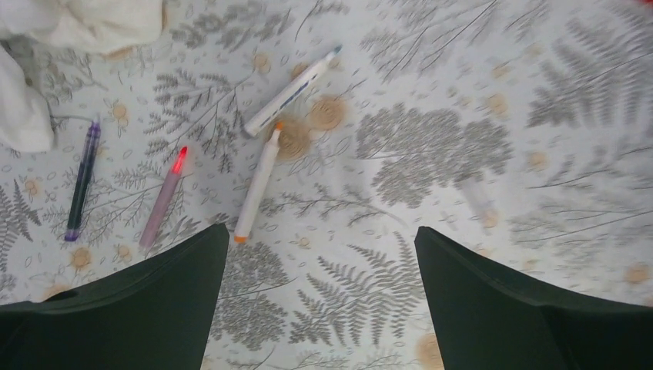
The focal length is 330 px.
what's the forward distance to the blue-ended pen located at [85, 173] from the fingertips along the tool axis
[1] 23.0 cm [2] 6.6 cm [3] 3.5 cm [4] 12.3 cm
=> 4
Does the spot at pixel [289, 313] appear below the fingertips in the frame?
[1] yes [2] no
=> 1
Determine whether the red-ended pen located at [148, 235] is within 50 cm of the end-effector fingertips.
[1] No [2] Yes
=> 2
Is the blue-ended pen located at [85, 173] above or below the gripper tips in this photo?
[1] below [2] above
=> 2
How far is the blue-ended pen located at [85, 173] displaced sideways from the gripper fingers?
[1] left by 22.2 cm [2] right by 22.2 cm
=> 1
